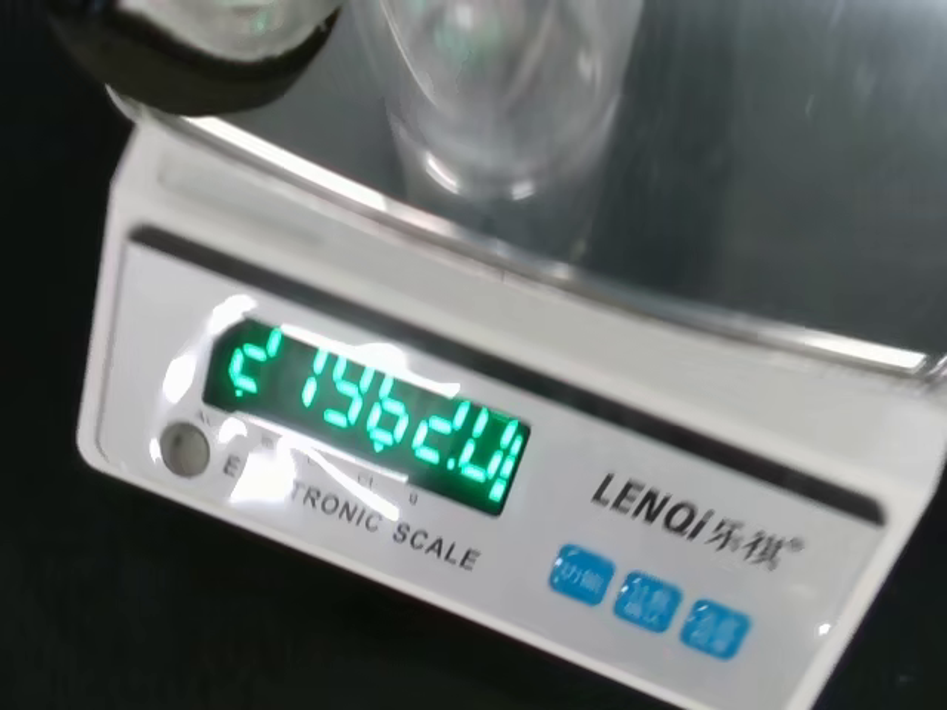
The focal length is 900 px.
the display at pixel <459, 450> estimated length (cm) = 7
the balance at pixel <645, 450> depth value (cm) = 19
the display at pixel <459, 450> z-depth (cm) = 20
